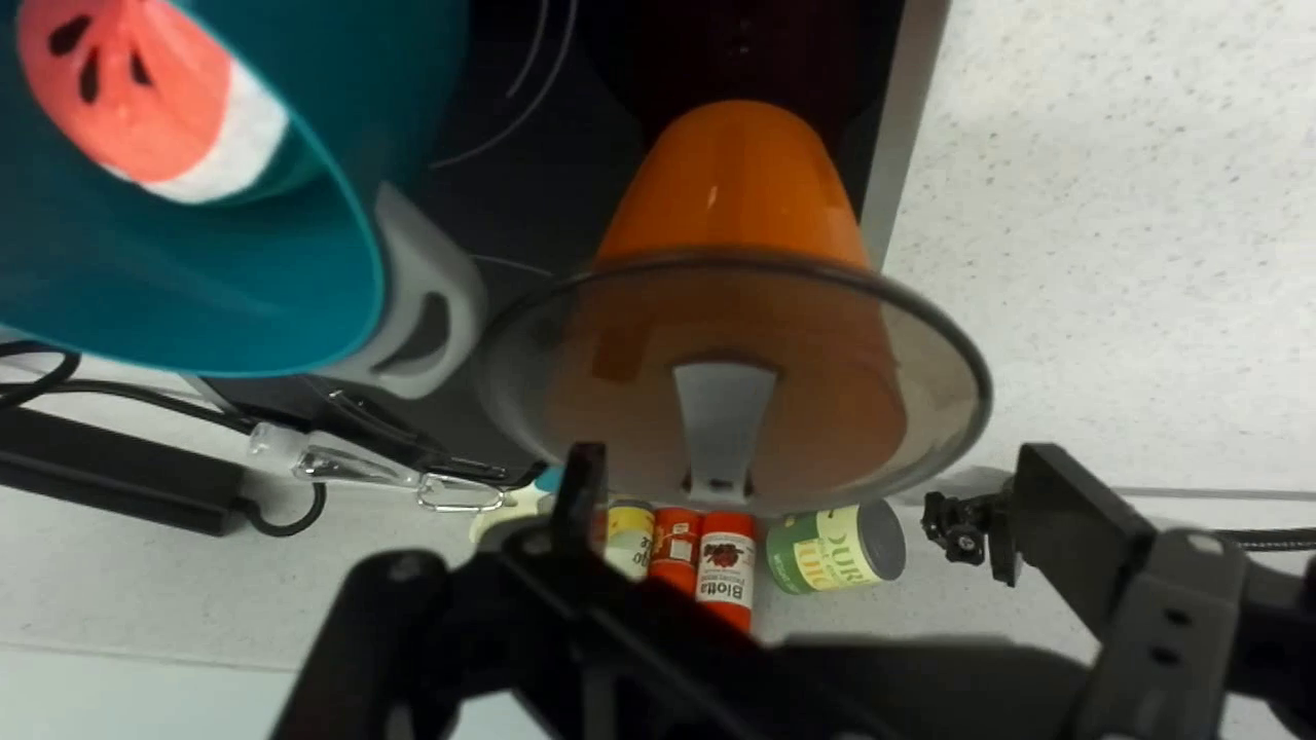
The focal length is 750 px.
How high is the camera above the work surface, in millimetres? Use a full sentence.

The camera is 166 mm above the work surface.

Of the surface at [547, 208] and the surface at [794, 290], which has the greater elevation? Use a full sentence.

Of the surface at [547, 208] and the surface at [794, 290], the surface at [794, 290] is higher.

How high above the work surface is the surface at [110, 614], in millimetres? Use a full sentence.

Measured up from the work surface, the surface at [110, 614] is at 68 mm.

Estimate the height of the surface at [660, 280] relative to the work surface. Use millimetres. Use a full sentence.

Relative to the work surface, the height of the surface at [660, 280] is 84 mm.

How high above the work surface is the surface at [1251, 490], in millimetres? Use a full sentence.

The surface at [1251, 490] is 0 mm above the work surface.

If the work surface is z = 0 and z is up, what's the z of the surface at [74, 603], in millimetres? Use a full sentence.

The surface at [74, 603] is 63 mm above the work surface.

